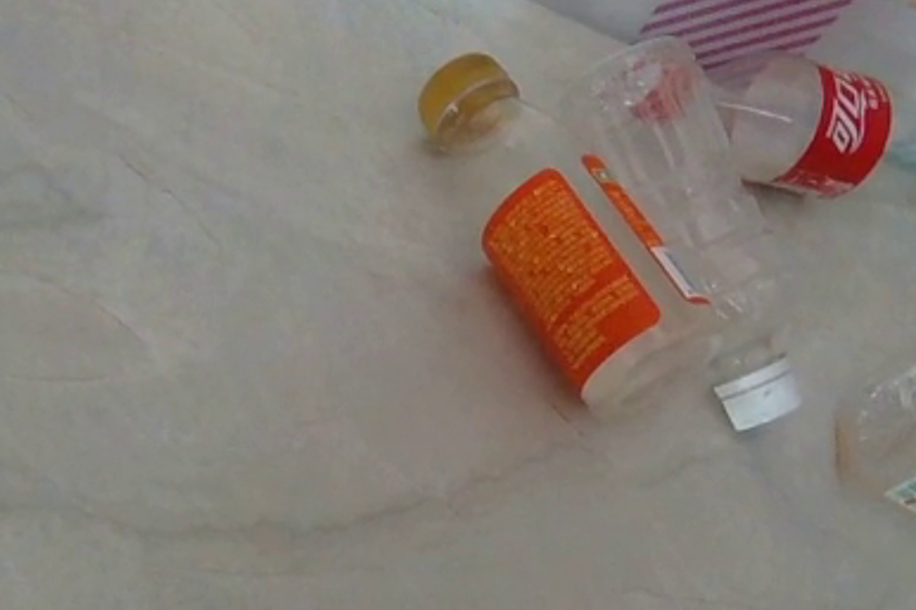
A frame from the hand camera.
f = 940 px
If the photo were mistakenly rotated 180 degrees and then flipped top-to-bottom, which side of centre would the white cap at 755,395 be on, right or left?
left
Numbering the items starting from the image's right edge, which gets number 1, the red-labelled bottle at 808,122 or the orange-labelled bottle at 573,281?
the red-labelled bottle
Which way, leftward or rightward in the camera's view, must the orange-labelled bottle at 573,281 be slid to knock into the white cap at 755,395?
rightward
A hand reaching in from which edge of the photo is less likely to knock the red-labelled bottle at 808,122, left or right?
left
